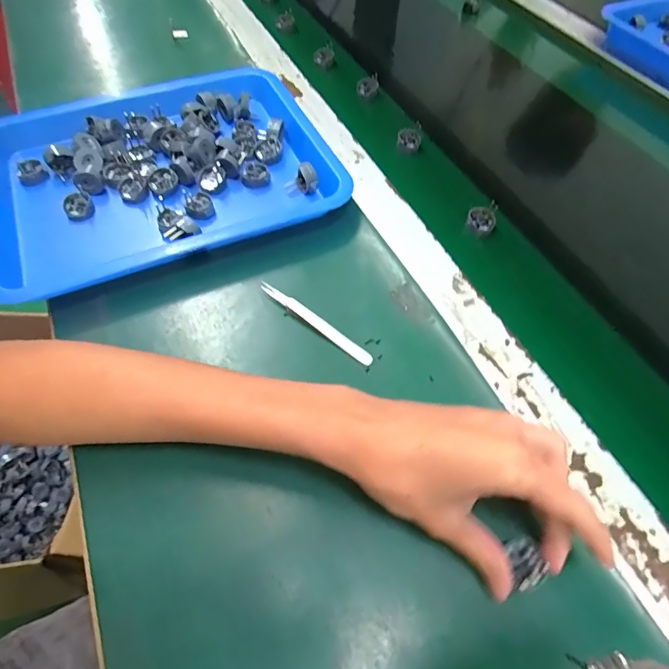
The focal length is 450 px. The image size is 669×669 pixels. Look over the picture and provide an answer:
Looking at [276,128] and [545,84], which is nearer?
[276,128]

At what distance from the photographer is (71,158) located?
0.455 m

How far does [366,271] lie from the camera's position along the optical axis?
0.398 m

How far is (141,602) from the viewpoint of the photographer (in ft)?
0.853

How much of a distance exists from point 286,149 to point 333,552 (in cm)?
39.7

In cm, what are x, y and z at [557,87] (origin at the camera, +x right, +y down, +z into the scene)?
(56.2, -62.5, 114.5)

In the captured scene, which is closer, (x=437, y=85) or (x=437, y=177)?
(x=437, y=177)

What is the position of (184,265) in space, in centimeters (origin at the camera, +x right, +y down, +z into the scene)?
(-13.6, -6.3, 40.2)

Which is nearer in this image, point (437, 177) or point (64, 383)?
point (64, 383)

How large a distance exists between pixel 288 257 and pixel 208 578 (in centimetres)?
26.4

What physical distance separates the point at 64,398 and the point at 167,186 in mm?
268

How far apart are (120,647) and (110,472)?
10.0 centimetres

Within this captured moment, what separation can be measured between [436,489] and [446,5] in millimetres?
1263

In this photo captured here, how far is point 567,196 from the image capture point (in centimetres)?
127.7

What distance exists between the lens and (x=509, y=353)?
36.6 cm

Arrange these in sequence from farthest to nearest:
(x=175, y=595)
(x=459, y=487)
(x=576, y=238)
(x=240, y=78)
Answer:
(x=576, y=238) > (x=240, y=78) > (x=175, y=595) > (x=459, y=487)

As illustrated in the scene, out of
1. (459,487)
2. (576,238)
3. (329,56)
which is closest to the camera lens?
(459,487)

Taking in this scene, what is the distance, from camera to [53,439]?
275mm

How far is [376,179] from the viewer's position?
484mm

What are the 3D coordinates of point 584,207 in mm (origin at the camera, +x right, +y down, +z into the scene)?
(682, -348, 1247)

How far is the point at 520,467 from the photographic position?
23.0 centimetres

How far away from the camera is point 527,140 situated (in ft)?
4.224

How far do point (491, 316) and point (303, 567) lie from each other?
0.246 metres
